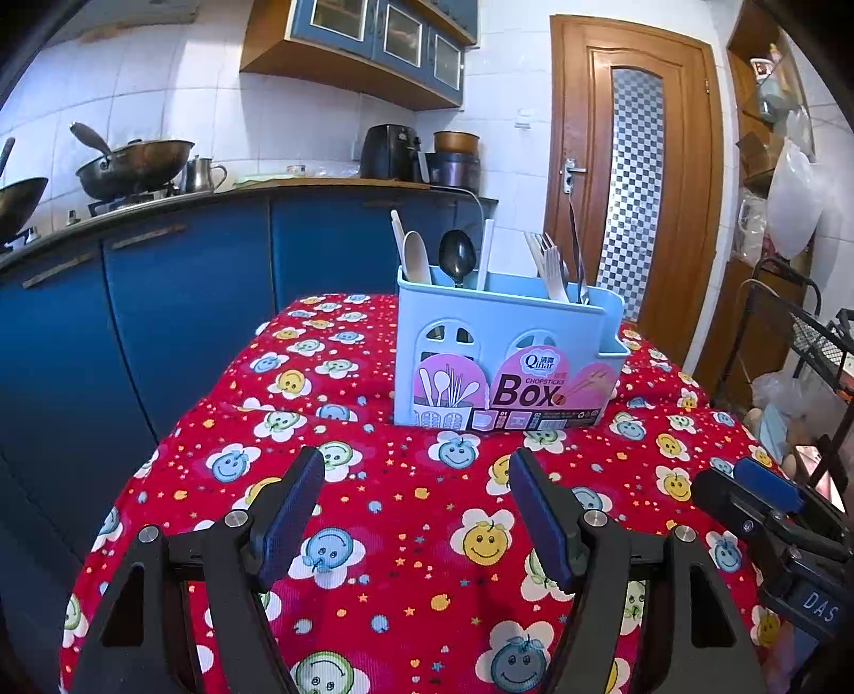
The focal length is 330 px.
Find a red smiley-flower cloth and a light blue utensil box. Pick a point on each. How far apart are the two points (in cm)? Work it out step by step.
Red smiley-flower cloth: pixel (416, 584), depth ~ 13.8 cm
Light blue utensil box: pixel (502, 321), depth ~ 20.6 cm
Gap in the image plane ~ 14.7 cm
Depth gap = 20.6 - 13.8 = 6.8 cm
Distance = sqrt(gap in the image plane**2 + depth gap**2) = sqrt(14.7**2 + 6.8**2) = 16.2 cm
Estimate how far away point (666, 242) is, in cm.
110.7
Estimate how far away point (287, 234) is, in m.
0.67
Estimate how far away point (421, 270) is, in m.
0.24
